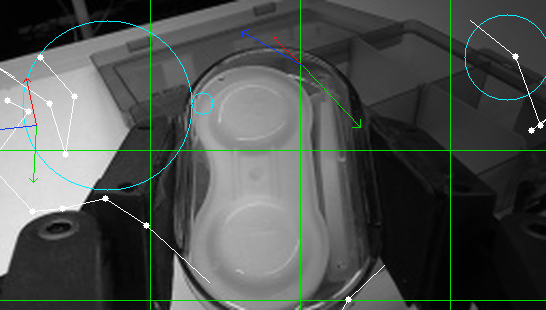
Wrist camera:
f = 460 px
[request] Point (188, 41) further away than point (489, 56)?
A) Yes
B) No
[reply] A)
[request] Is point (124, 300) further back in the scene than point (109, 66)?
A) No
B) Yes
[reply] A)
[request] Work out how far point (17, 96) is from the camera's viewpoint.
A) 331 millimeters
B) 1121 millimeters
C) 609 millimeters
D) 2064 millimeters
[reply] A)
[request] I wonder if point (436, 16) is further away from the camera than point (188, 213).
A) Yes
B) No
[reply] A)
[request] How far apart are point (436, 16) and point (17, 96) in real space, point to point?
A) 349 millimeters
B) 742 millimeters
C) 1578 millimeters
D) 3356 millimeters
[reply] A)
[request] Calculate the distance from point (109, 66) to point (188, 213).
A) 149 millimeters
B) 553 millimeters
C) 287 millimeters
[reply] C)
